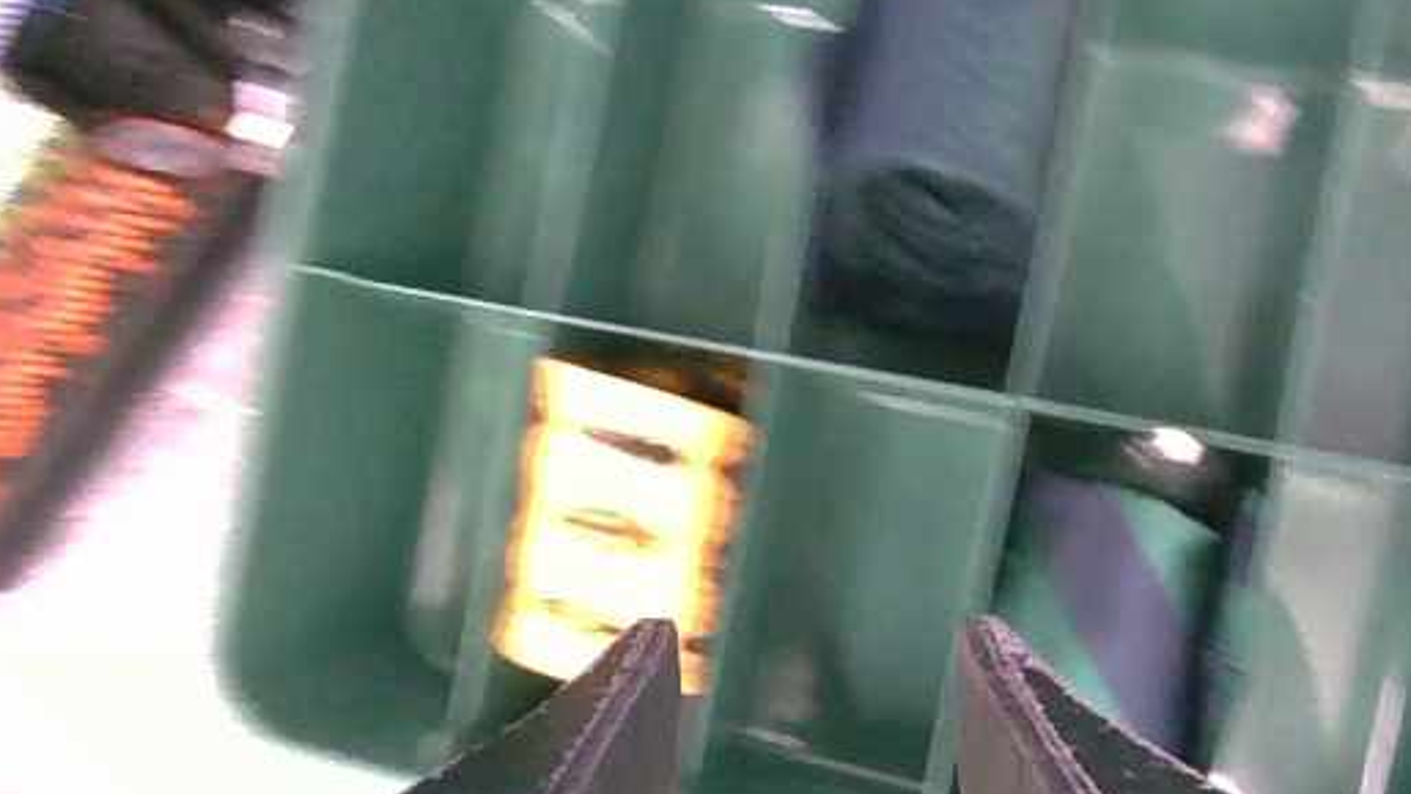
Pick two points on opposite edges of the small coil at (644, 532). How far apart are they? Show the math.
True size ~ 4.9 cm
Edge pixels: (521, 514), (724, 545)
Size in pixels = sqrt((724 - 521)**2 + (545 - 514)**2) = 205 px
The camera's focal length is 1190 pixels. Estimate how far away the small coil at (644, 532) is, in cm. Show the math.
Distance from the camera = focal length * true size / size in pixels = 1190 * 4.9 / 205 = 28.4 cm
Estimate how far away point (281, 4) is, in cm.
34.3
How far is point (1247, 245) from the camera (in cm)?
32.4
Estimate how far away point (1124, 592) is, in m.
0.249
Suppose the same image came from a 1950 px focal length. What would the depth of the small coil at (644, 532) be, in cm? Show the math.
Distance from the camera = focal length * true size / size in pixels = 1950 * 4.9 / 205 = 46.6 cm
